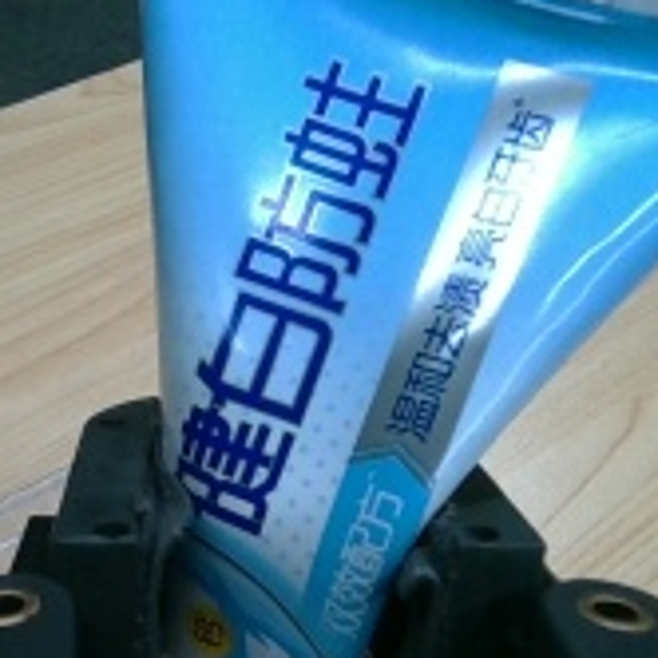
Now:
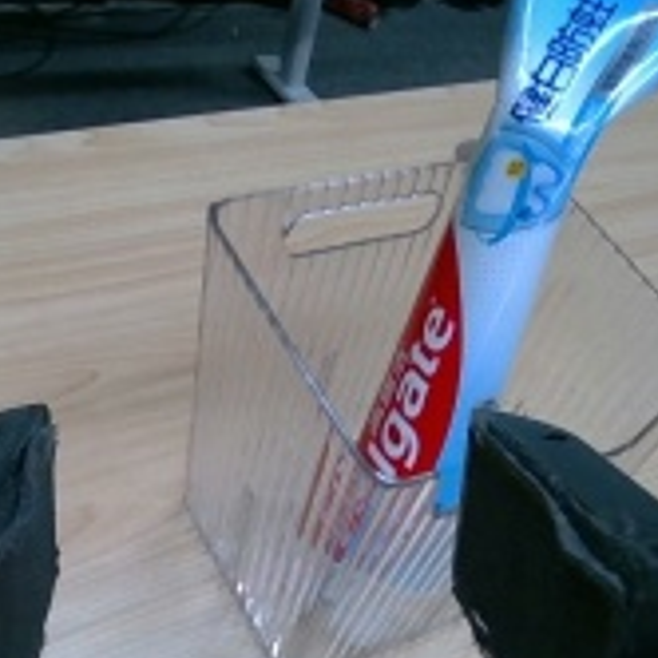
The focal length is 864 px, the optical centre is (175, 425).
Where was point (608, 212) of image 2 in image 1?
hidden
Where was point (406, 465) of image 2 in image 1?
out of view
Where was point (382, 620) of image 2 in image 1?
out of view
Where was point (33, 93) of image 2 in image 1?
out of view
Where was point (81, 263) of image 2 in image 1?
out of view
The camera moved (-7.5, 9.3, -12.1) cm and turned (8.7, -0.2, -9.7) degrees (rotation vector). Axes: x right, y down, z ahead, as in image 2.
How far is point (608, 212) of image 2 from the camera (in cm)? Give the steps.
Match in image 1: hidden, so can't triangulate
Estimated depth ~ 46.0 cm
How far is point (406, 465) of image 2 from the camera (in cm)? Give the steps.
Match in image 1: out of view, so can't triangulate
Estimated depth ~ 23.4 cm
